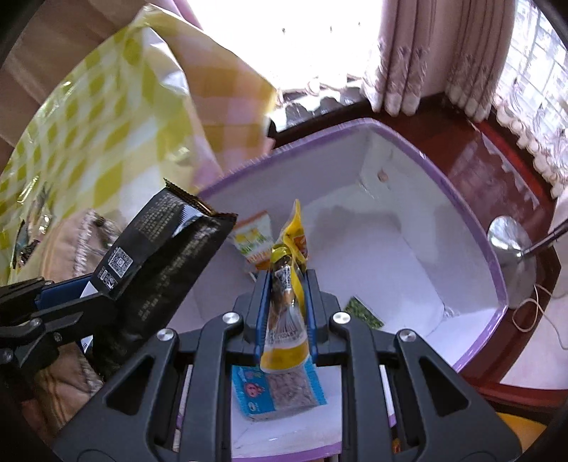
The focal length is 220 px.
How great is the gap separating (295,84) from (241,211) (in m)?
0.87

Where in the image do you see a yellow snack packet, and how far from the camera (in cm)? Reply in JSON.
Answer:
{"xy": [287, 284], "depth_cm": 10.6}

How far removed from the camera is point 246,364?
65 mm

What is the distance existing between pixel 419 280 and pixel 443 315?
0.06 m

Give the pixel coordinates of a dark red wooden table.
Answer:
(497,170)

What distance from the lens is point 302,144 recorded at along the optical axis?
0.666ft

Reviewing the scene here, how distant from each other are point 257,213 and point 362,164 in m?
0.15

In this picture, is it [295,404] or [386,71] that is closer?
[295,404]

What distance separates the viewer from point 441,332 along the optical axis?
203 mm

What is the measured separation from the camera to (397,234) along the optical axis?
0.27 meters

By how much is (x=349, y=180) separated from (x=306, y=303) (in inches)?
9.16

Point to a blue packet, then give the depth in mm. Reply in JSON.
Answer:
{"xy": [277, 391], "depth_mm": 194}

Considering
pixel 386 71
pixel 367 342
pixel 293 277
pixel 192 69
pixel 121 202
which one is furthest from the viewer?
pixel 386 71

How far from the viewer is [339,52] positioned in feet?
2.43

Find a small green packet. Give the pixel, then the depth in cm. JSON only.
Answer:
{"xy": [364, 310], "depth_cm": 23.6}

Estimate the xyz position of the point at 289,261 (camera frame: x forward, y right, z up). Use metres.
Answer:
(0.115, 0.002, -0.020)

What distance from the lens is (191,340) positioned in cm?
6.7

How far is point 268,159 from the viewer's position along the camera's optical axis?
202mm

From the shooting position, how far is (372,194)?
29.2 cm

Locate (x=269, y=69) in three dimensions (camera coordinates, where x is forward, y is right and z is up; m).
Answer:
(0.728, -0.069, 0.629)

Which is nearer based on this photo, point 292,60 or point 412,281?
point 412,281
